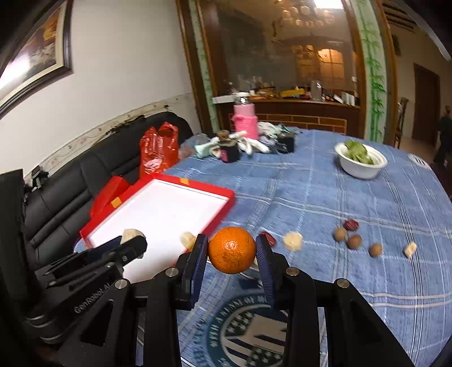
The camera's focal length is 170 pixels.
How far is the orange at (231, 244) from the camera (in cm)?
11.3
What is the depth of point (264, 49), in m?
1.07
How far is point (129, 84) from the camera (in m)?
1.12
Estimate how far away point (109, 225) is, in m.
0.33
